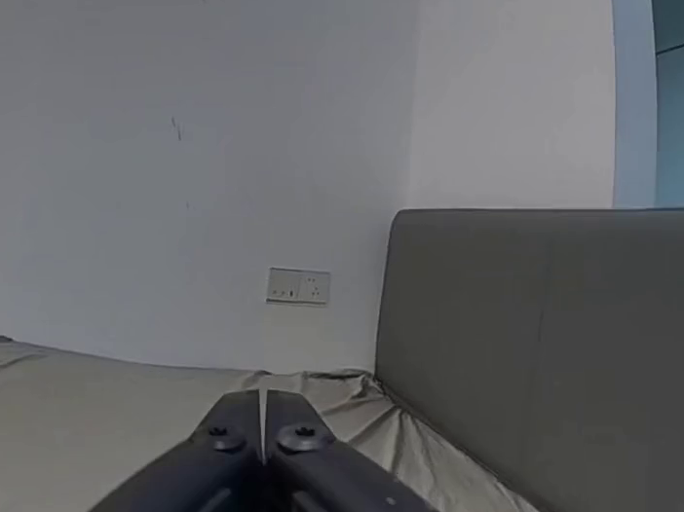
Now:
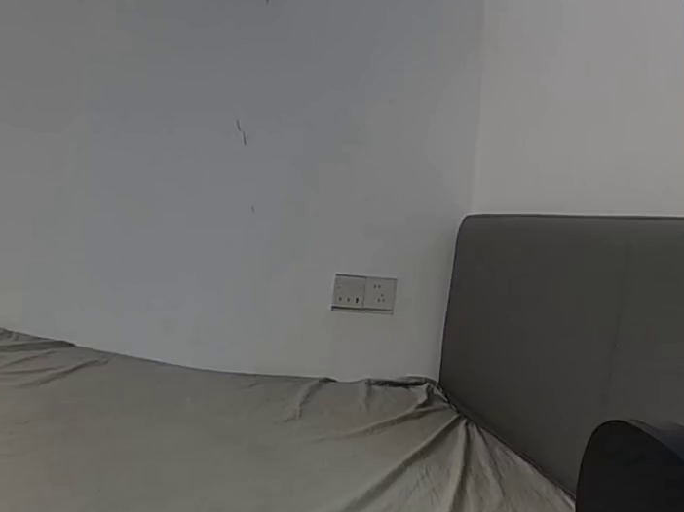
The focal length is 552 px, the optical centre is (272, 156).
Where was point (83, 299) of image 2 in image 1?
[20, 293]
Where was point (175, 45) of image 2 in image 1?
[113, 41]
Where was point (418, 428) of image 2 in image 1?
[351, 419]
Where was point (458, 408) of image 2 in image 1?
[393, 398]
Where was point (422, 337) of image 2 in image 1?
[358, 329]
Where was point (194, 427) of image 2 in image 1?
[128, 419]
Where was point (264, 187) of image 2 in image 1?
[199, 182]
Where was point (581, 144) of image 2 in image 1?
[509, 141]
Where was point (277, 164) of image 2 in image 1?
[212, 159]
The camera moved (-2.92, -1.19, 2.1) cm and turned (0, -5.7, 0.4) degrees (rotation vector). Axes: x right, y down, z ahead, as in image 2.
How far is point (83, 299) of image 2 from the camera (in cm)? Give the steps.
Match in image 1: (20, 293)
Lens distortion: too large to triangulate
Estimated depth ≈ 144.2 cm
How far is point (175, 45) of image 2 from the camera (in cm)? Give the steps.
Match in image 1: (113, 41)
Lens distortion: small
With the camera's turn undone = (113, 41) rotated by (0, 5.7, -0.4) degrees = (170, 45)
Shift in x = 170 - 175 = -5 px, too small to triangulate
Estimated depth ≈ 152.9 cm
